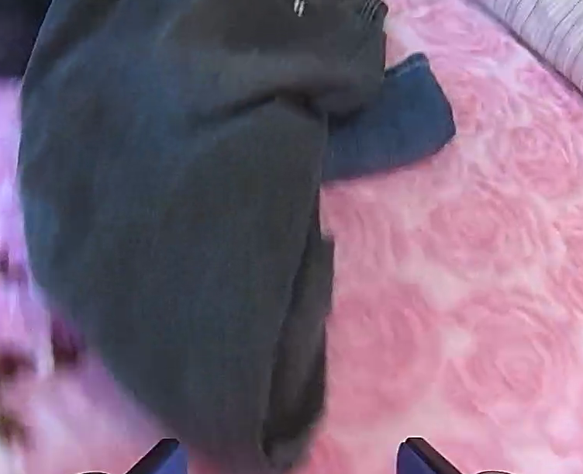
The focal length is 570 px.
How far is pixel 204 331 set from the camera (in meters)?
0.296

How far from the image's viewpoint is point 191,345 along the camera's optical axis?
29.4cm

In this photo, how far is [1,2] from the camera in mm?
445

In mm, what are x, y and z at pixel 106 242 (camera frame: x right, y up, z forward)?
(-107, -2, 320)

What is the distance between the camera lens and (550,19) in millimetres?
556

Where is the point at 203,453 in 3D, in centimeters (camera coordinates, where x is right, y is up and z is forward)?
(-4.6, -11.1, 27.9)

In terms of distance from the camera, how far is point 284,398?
11.62 inches

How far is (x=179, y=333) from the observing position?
29.6cm

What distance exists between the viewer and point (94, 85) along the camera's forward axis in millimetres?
377

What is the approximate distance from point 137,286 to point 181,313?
30 mm

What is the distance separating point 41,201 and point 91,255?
0.183 feet

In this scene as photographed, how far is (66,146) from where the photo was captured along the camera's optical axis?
13.95 inches
